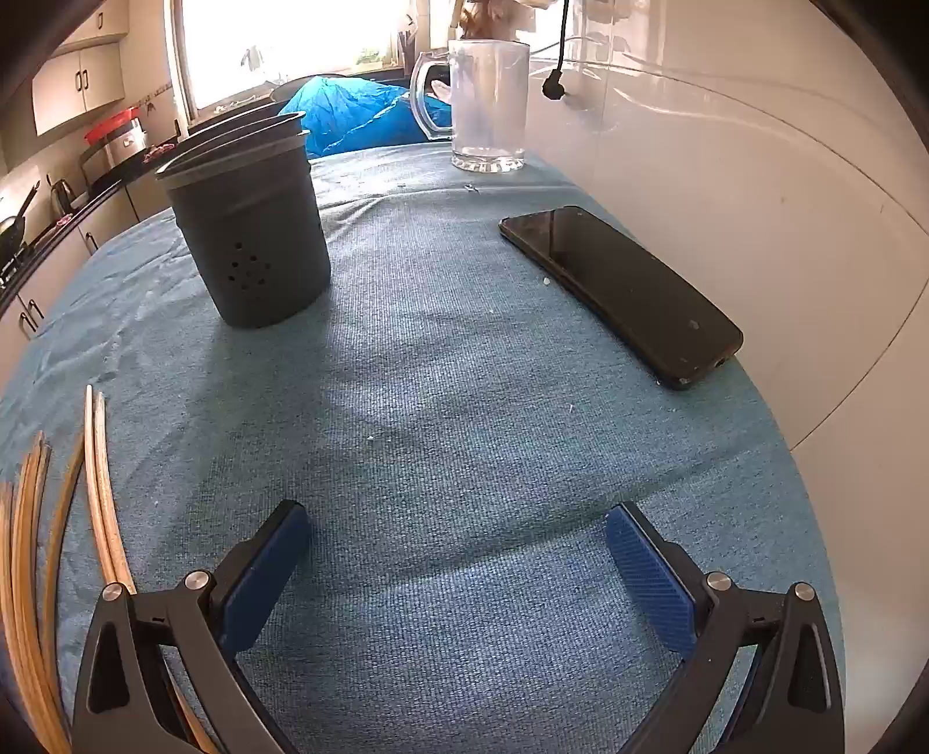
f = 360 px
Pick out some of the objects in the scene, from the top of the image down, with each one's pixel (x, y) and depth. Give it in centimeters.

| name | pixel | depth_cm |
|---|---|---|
| blue plastic bag | [346, 114] | 51.1 |
| black smartphone | [677, 332] | 15.9 |

